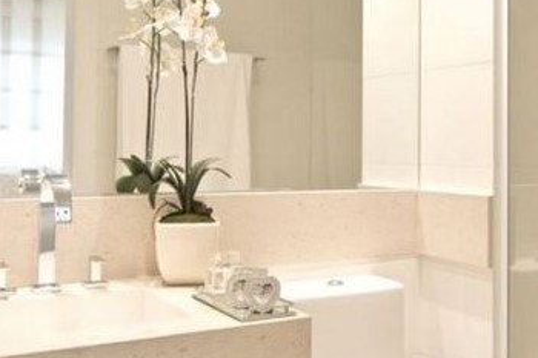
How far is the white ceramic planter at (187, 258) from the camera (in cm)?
163.3
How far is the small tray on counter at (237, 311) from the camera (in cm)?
139.0
